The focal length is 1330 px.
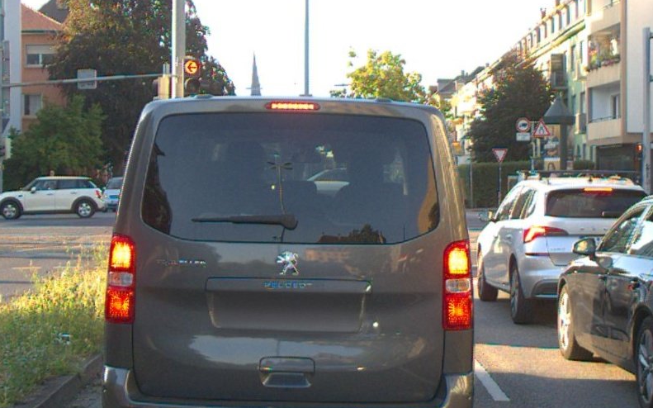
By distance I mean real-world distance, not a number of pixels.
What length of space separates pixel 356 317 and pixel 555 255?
7865 millimetres

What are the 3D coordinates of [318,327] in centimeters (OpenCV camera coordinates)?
(-4, 55, 624)

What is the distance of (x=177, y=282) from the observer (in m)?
6.29

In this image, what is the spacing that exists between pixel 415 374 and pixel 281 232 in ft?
2.97

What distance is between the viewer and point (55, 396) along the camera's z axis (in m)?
8.67

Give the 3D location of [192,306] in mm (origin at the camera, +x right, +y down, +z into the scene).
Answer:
(-627, 460, 6288)

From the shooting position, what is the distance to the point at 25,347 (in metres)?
8.82

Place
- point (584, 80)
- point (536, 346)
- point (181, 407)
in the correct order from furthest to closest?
point (584, 80), point (536, 346), point (181, 407)

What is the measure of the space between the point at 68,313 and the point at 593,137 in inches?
2526

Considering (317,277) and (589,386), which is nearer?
(317,277)

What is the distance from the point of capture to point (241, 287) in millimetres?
6243

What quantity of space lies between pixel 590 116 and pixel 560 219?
6174 cm

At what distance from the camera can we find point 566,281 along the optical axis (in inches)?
470

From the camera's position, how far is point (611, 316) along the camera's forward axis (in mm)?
9948

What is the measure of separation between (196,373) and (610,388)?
182 inches

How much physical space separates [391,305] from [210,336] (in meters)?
0.86

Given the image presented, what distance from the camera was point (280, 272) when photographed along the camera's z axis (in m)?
6.23

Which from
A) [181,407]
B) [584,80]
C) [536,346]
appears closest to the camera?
[181,407]

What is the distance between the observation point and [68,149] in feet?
260

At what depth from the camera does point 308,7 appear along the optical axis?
187ft

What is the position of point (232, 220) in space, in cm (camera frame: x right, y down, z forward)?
(-44, 7, 626)

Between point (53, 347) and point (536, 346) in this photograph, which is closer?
point (53, 347)
